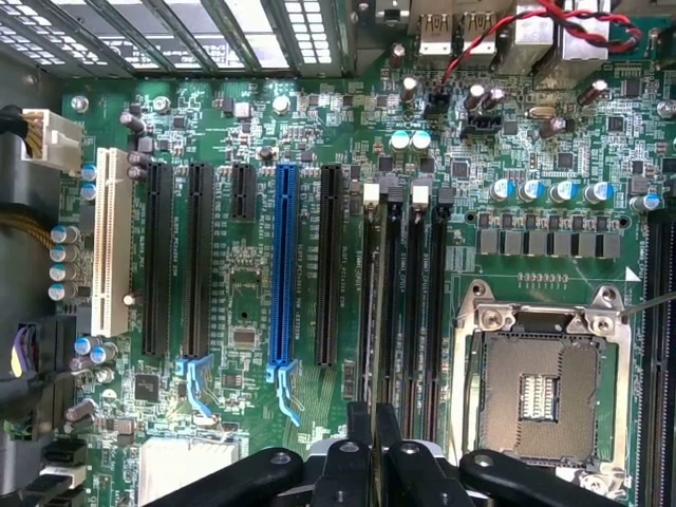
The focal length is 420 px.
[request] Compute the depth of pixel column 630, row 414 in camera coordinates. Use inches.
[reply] The depth is 7.2 inches.
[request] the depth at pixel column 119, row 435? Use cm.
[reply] Looks like 20.3 centimetres.
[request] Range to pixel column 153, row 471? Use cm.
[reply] 19.4 centimetres.
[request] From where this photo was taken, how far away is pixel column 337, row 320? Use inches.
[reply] 7.6 inches from the camera.
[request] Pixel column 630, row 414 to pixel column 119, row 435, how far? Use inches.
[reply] About 9.4 inches, straight-line.
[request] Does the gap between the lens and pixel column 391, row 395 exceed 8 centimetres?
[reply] yes
